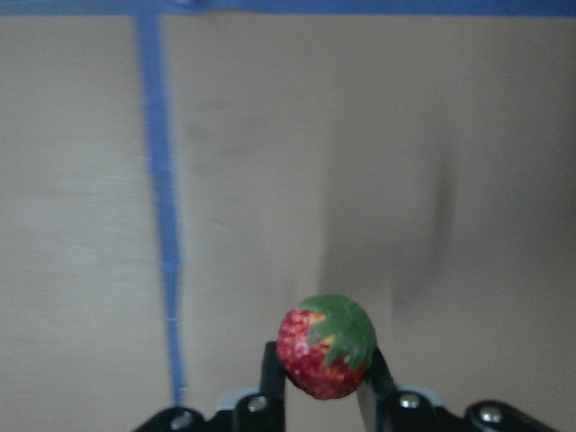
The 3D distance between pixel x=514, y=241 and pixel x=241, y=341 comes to 12.3 centimetres.
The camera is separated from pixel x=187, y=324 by 18.4 centimetres.
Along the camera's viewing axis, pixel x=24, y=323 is 18.6 centimetres out.
